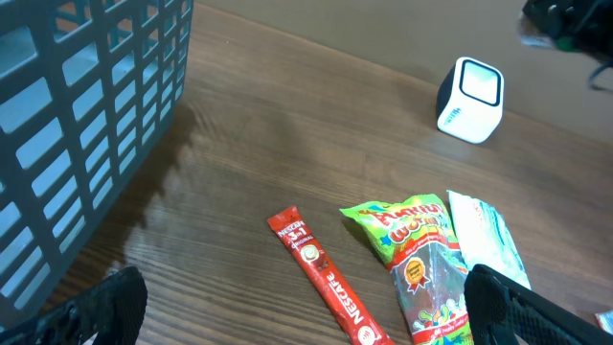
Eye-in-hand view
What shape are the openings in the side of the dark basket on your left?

Rounded rectangles

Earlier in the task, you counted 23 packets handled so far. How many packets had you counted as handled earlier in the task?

I had counted 23 packets as handled.

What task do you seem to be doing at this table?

I seem to be handling packaged goods at a table, perhaps scanning or sorting them.

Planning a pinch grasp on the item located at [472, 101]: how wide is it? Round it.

about 11 centimeters

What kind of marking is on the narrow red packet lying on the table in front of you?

Lettering

